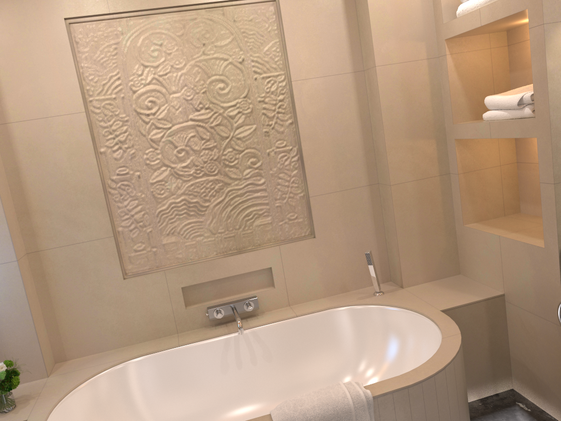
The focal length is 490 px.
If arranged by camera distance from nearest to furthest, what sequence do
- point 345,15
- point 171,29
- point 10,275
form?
point 10,275, point 171,29, point 345,15

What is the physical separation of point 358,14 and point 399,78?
415 mm

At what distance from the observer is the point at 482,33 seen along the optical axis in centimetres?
254

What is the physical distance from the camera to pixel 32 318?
2.33m

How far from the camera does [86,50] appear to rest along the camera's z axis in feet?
7.86

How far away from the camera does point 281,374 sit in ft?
8.39

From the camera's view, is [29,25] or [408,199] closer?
[29,25]

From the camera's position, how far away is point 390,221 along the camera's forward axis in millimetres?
2761

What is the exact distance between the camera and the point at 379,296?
271cm

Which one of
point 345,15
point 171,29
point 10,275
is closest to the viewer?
point 10,275

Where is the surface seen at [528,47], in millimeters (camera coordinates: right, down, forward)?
(1276, -839, 2501)

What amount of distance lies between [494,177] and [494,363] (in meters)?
1.01

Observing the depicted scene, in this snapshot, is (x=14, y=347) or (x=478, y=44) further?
(x=478, y=44)

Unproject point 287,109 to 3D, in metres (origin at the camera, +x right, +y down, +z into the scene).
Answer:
(0.04, -0.55, 2.67)

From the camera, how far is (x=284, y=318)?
2630 mm

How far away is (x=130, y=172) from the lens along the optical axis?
8.26 feet

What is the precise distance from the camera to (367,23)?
8.38ft

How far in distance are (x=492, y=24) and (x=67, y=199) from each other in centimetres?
222

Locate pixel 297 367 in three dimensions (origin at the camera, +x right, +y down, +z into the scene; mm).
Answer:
(92, 834, 2580)

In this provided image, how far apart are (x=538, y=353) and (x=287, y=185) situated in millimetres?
1504

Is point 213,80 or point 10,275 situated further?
point 213,80

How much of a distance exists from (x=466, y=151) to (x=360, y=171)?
1.92 ft

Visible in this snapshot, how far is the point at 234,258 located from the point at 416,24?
1.59m
